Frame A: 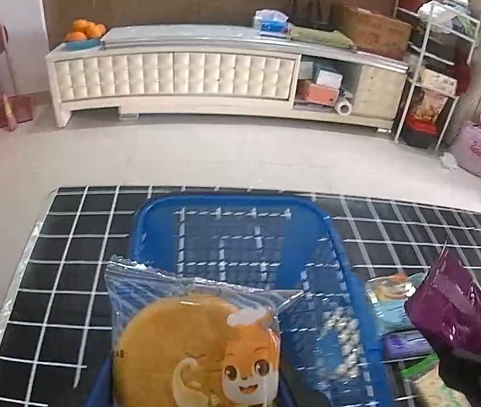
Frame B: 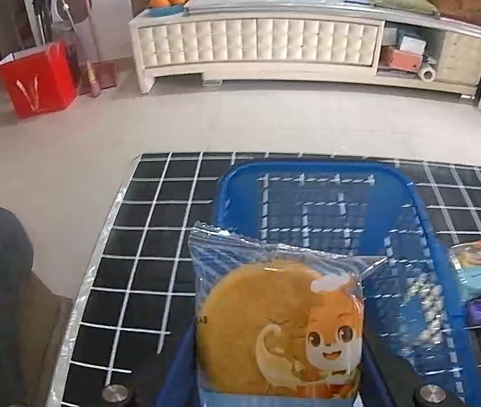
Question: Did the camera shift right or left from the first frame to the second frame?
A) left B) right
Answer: A

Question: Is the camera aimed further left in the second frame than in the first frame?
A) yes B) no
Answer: A

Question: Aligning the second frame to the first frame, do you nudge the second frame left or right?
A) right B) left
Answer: B

